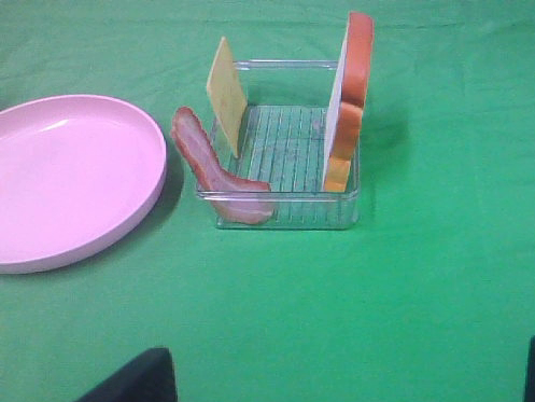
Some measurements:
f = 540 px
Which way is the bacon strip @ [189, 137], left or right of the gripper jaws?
left

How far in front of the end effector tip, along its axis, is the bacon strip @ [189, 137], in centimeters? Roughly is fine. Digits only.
33

